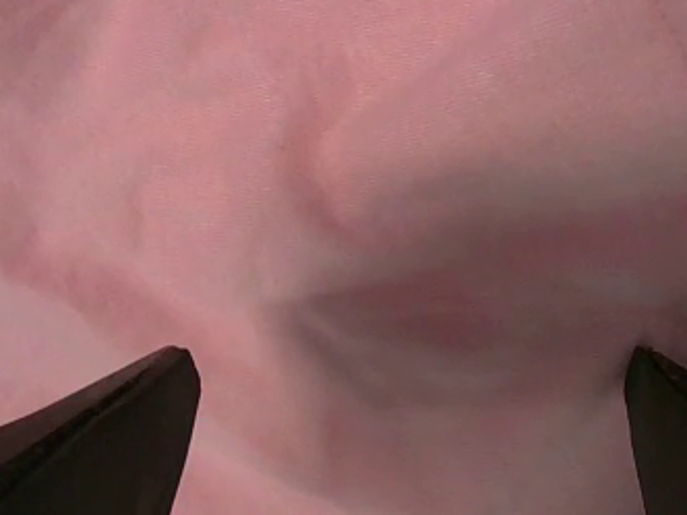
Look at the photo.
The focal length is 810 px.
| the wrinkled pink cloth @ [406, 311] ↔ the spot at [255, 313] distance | 1.4 inches. |
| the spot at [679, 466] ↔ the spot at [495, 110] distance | 2.5 inches. |
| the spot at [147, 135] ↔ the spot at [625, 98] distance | 3.7 inches. |
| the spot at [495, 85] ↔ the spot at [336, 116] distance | 1.2 inches. |
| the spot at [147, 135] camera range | 6.6 inches. |
